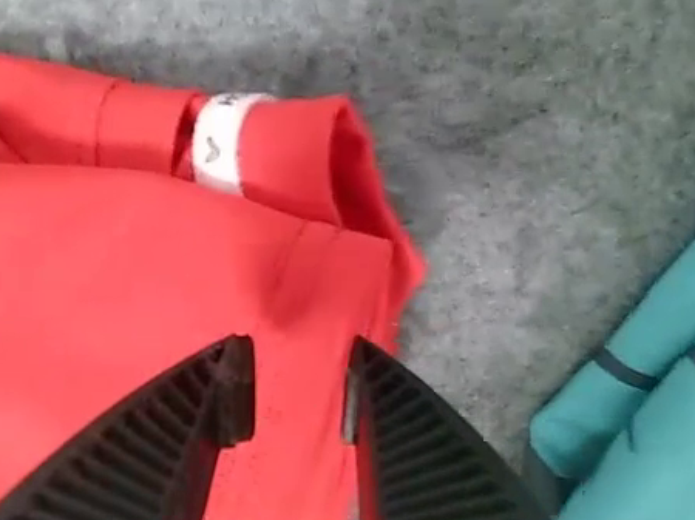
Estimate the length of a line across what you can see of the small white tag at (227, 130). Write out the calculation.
Real span: about 2.1 cm
Opposite edges: (208, 185), (241, 93)
Span in the image = sqrt((241 - 208)^2 + (185 - 93)^2) = 98 px
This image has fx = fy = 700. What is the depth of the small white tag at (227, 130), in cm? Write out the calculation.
Depth = focal length * real span / span in the image = 700 * 2.1 / 98 = 15.0 cm
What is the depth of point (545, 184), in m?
0.165
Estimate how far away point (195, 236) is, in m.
0.149
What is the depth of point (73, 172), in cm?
15.0
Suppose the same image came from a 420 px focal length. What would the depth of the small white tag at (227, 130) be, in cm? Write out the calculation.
Depth = focal length * real span / span in the image = 420 * 2.1 / 98 = 9.0 cm
